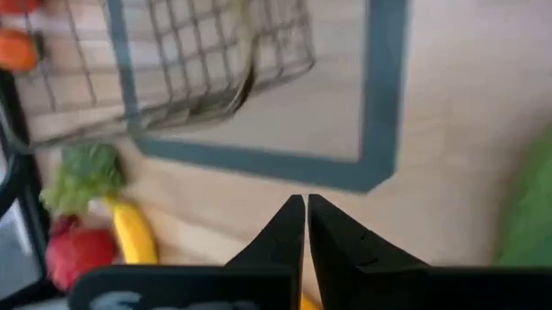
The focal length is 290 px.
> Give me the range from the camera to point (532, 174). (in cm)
13.5cm
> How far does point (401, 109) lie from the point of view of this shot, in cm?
18.4cm
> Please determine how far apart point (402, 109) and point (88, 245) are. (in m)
0.421m
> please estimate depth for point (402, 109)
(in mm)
183mm
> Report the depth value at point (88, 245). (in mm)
385mm
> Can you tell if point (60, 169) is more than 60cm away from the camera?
Nope
